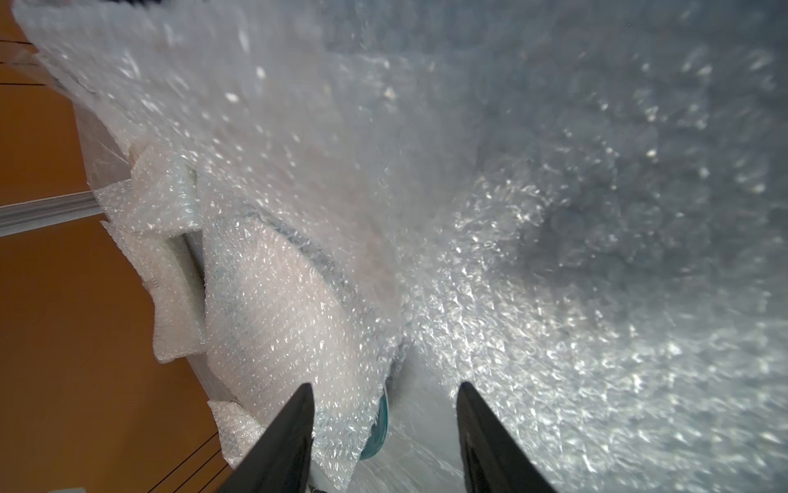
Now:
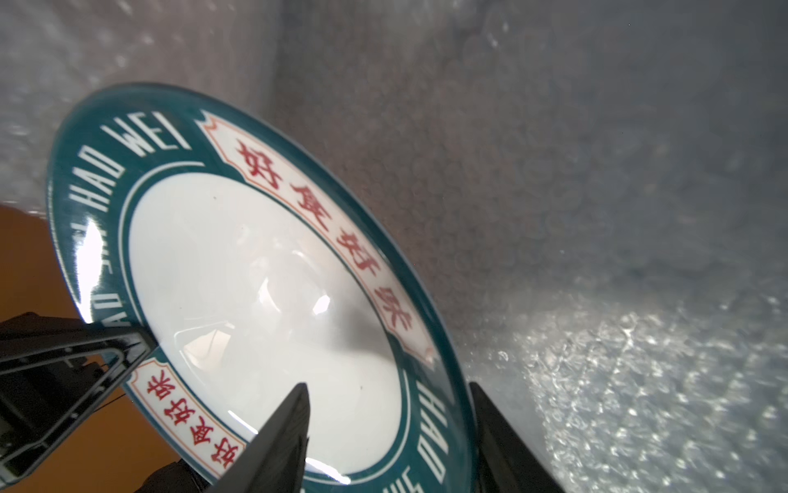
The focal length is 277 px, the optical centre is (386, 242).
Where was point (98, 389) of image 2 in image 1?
moved
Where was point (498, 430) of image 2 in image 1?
on the gripper
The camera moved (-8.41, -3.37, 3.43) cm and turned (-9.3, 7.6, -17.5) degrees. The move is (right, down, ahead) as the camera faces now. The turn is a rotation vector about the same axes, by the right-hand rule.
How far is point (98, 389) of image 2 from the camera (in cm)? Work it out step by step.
In image 1: it moved, so can't triangulate
Depth by eye ≈ 14.7 cm
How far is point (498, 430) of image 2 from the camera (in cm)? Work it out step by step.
In image 1: it moves with the camera, so can't triangulate
Depth by eye ≈ 7.2 cm
